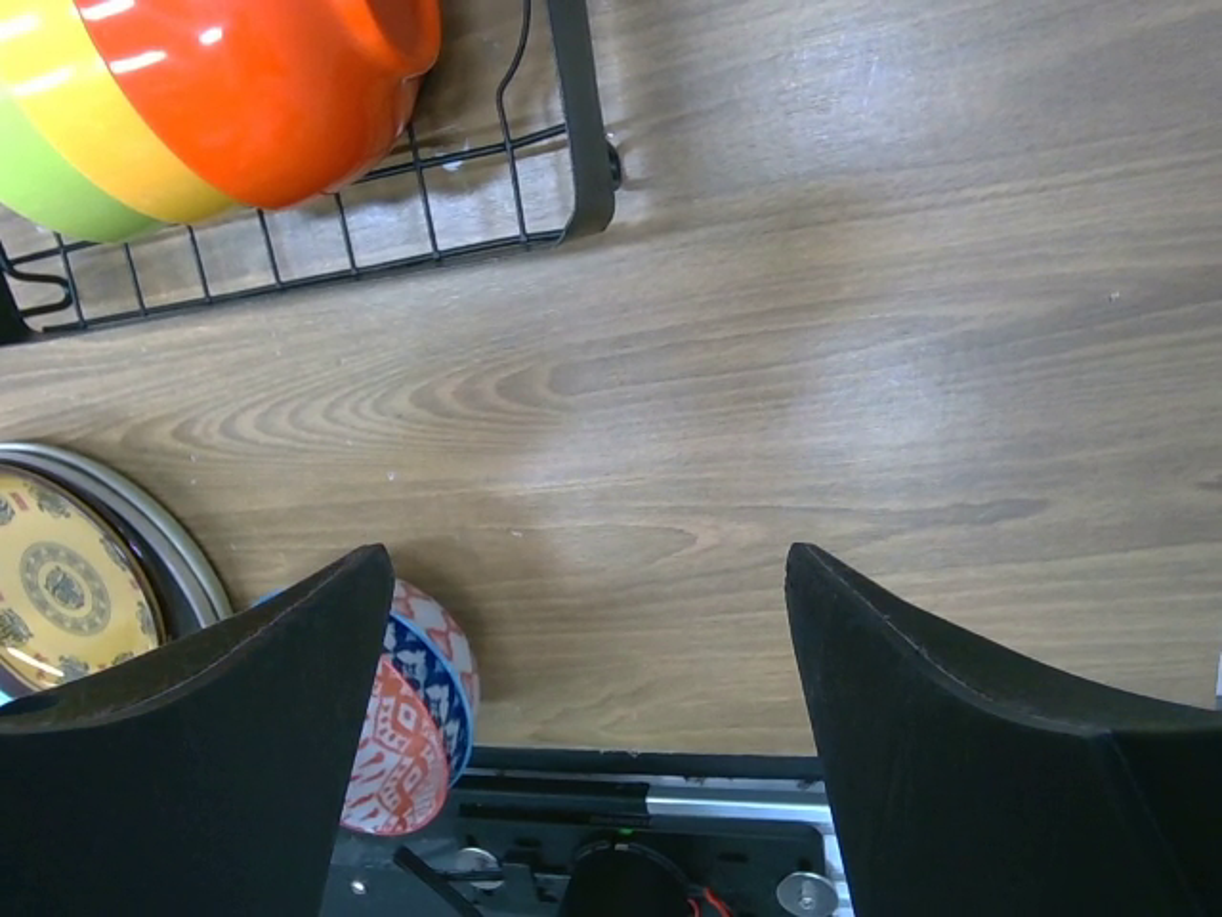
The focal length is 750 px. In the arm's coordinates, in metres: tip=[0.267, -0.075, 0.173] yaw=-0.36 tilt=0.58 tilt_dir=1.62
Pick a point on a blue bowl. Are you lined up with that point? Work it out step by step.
Blue bowl: at (413, 658)
Where the gripper would land: (703, 378)
Offset right in the picture ≈ -0.103 m
Offset up in the picture ≈ -0.104 m
Picture right, in the arm's axes = (cos(yaw), sin(yaw)) = (cos(-0.36), sin(-0.36)) = (0.936, -0.352)
Picture up, in the arm's axes = (-sin(yaw), cos(yaw)) = (0.352, 0.936)
Move = offset right · picture right + offset up · picture up = -0.103 · (0.936, -0.352) + (-0.104) · (0.352, 0.936) = (-0.133, -0.061) m
New position = tip + move = (0.267, -0.075) + (-0.133, -0.061) = (0.134, -0.136) m
Length of the move = √((-0.133)² + (-0.061)²) = 0.146 m
Lined up (within 0.02 m)? 0.146 ≥ 0.02, so no
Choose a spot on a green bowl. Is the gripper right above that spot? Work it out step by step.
Green bowl: at (44, 190)
Where the gripper would land: (703, 378)
Offset right in the picture ≈ -0.180 m
Offset up in the picture ≈ 0.072 m
Picture right, in the arm's axes = (cos(yaw), sin(yaw)) = (cos(-0.36), sin(-0.36)) = (0.936, -0.352)
Picture up, in the arm's axes = (-sin(yaw), cos(yaw)) = (0.352, 0.936)
Move = offset right · picture right + offset up · picture up = -0.180 · (0.936, -0.352) + 0.072 · (0.352, 0.936) = (-0.143, 0.131) m
New position = tip + move = (0.267, -0.075) + (-0.143, 0.131) = (0.124, 0.056) m
Length of the move = √((-0.143)² + 0.131²) = 0.194 m
Lined up (within 0.02 m)? 0.194 ≥ 0.02, so no
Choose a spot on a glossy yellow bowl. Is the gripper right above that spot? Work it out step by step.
Glossy yellow bowl: at (58, 77)
Where the gripper would land: (703, 378)
Offset right in the picture ≈ -0.153 m
Offset up in the picture ≈ 0.100 m
Picture right, in the arm's axes = (cos(yaw), sin(yaw)) = (cos(-0.36), sin(-0.36)) = (0.936, -0.352)
Picture up, in the arm's axes = (-sin(yaw), cos(yaw)) = (0.352, 0.936)
Move = offset right · picture right + offset up · picture up = -0.153 · (0.936, -0.352) + 0.100 · (0.352, 0.936) = (-0.108, 0.147) m
New position = tip + move = (0.267, -0.075) + (-0.108, 0.147) = (0.159, 0.072) m
Length of the move = √((-0.108)² + 0.147²) = 0.182 m
Lined up (within 0.02 m)? 0.182 ≥ 0.02, so no
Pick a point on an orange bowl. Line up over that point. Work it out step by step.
Orange bowl: at (277, 96)
Where the gripper would land: (703, 378)
Offset right in the picture ≈ -0.101 m
Offset up in the picture ≈ 0.095 m
Picture right, in the arm's axes = (cos(yaw), sin(yaw)) = (cos(-0.36), sin(-0.36)) = (0.936, -0.352)
Picture up, in the arm's axes = (-sin(yaw), cos(yaw)) = (0.352, 0.936)
Move = offset right · picture right + offset up · picture up = -0.101 · (0.936, -0.352) + 0.095 · (0.352, 0.936) = (-0.061, 0.124) m
New position = tip + move = (0.267, -0.075) + (-0.061, 0.124) = (0.206, 0.049) m
Length of the move = √((-0.061)² + 0.124²) = 0.138 m
Lined up to begin with (within 0.02 m)? 0.138 ≥ 0.02, so no
